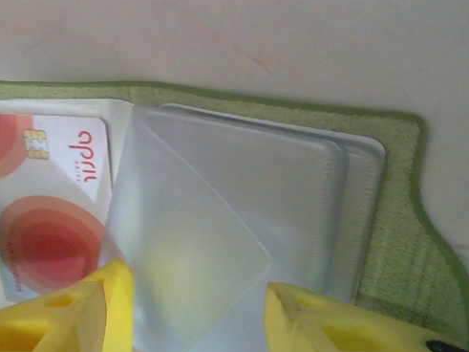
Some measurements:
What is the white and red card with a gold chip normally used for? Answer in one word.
Payment

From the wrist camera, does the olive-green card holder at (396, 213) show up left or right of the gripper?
Right.

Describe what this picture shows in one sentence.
An open green card holder lies on a pale surface, with a white and red chip card on the left and clear plastic sleeves on the right, while two yellow gripper fingers show at the bottom edge.

